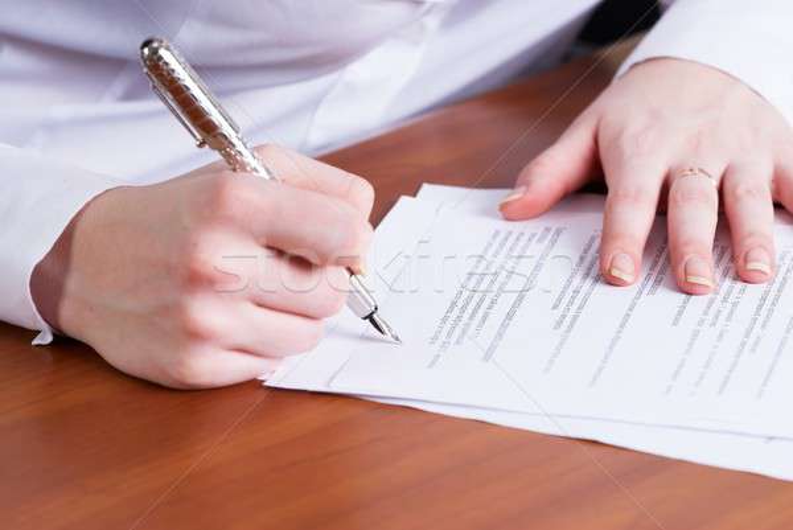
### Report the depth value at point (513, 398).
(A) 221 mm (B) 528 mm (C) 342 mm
(B)

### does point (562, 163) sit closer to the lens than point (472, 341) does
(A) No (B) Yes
(A)

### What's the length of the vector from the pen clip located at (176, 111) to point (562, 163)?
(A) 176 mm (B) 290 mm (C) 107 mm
(A)

